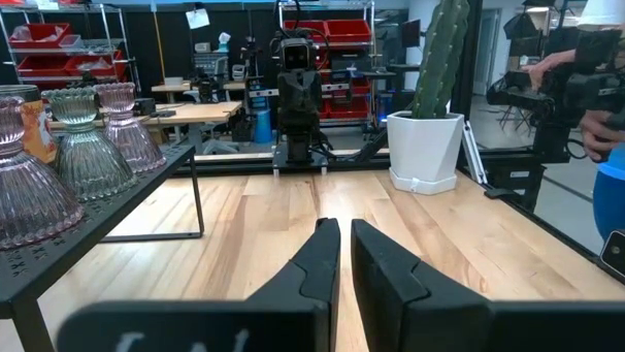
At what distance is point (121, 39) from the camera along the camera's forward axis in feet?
13.676

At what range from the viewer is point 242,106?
8.532 ft

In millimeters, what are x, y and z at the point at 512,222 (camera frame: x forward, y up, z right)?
(515, -73, 313)

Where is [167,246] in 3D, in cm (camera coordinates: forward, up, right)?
(47.8, -10.0, -20.7)

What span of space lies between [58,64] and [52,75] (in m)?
0.204

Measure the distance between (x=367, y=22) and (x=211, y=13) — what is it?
2121 millimetres

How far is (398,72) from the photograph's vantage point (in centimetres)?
357.1

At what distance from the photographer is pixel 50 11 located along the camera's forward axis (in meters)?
4.078

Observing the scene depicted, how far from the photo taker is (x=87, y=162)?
0.288 metres

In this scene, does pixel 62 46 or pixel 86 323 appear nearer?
pixel 86 323

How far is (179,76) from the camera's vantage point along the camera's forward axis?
14.852 ft

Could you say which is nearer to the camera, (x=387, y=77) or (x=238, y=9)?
(x=387, y=77)

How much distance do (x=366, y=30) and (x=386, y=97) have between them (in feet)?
3.132

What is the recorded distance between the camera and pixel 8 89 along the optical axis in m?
0.345

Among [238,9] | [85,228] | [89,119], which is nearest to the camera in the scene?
[85,228]

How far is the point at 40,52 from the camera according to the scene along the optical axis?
399.6 cm

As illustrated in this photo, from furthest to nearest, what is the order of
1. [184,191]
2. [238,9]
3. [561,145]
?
1. [238,9]
2. [561,145]
3. [184,191]

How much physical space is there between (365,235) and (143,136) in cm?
34.8

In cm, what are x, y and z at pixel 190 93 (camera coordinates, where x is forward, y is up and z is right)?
(279.9, 68.9, -101.9)

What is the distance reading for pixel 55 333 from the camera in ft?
1.063

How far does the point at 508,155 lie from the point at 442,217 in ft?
1.248

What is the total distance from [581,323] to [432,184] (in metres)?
0.613

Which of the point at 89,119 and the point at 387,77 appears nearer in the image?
the point at 89,119
